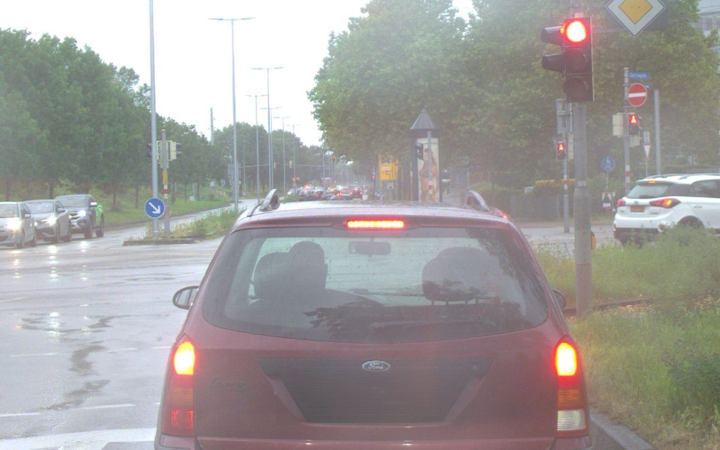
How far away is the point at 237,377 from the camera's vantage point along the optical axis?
20.1 ft

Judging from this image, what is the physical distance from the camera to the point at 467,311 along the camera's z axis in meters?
6.11

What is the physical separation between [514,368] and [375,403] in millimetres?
497

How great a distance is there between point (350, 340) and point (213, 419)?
55cm

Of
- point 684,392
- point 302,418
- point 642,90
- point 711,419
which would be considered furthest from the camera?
point 642,90

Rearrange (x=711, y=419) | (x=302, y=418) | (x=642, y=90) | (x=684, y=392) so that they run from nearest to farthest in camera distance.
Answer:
(x=302, y=418) → (x=711, y=419) → (x=684, y=392) → (x=642, y=90)

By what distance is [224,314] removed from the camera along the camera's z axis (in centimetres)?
616

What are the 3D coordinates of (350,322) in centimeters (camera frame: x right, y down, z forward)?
(-3, 34, 614)

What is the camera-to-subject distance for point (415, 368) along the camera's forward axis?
6.10m

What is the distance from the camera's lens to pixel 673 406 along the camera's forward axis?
10141mm

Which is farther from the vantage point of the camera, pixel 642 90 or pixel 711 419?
pixel 642 90

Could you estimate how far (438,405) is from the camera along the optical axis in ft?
20.1

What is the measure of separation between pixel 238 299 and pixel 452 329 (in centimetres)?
76

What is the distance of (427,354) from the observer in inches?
241

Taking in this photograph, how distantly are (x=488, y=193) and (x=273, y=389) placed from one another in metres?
1.02

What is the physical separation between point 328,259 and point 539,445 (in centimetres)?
98

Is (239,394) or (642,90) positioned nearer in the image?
(239,394)

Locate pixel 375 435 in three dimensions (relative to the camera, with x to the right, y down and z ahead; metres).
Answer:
(0.05, 0.73, 6.05)

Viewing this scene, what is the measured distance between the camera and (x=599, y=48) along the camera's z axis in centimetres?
1662

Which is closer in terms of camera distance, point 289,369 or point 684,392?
point 289,369

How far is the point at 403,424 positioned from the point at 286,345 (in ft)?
1.61

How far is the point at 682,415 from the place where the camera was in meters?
10.1

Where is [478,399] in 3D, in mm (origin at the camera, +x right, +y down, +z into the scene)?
(413, 605, 6090)
